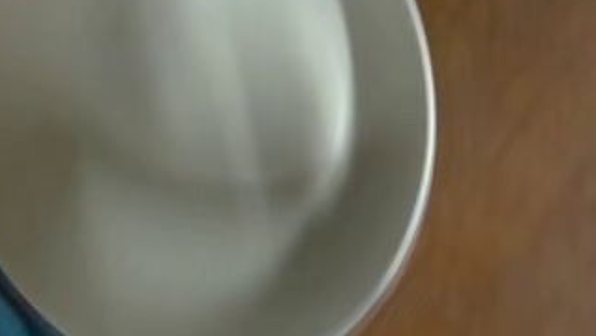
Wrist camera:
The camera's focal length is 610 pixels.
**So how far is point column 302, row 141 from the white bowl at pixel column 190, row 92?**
5.4 cm

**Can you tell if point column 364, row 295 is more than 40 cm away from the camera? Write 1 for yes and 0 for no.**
0

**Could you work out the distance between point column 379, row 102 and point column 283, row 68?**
4.1 cm

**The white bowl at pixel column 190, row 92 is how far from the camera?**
25.7 cm

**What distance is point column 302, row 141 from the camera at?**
24.2 cm

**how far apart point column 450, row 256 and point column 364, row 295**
3.8 cm

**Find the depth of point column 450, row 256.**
22.8 cm

